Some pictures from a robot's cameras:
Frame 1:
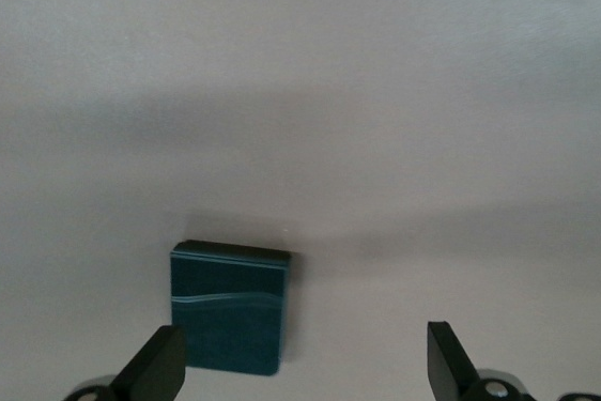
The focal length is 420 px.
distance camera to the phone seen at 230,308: 10 inches
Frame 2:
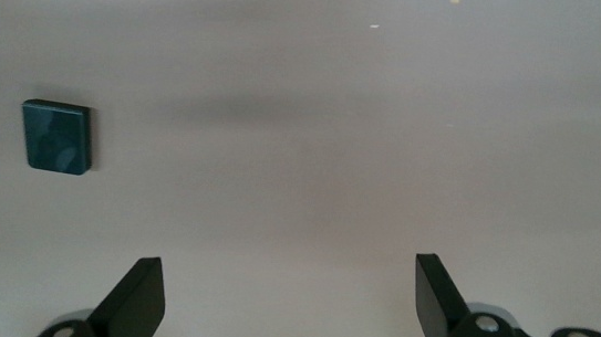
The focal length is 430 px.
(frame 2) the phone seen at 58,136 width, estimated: 3 inches
